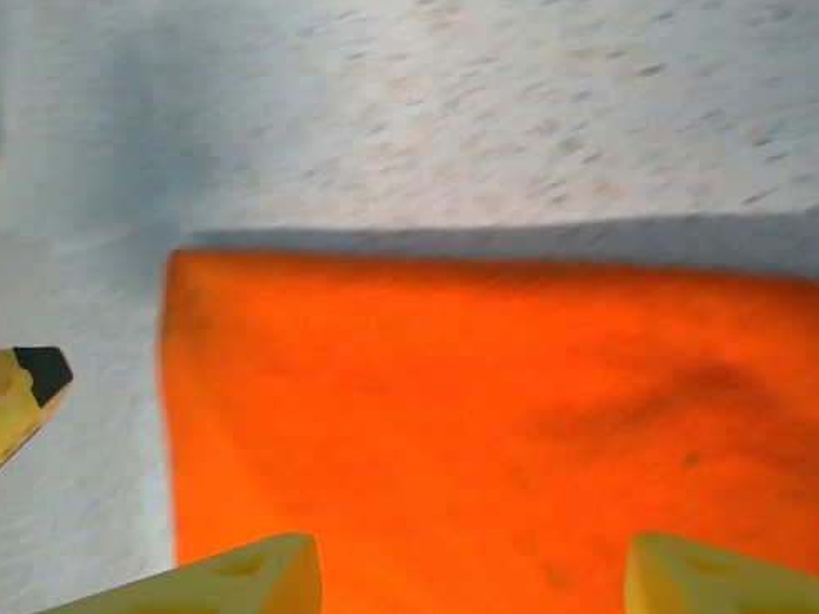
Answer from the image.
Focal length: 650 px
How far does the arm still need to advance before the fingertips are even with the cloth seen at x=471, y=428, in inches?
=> 4 inches.
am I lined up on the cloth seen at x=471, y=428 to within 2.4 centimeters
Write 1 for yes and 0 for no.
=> 0
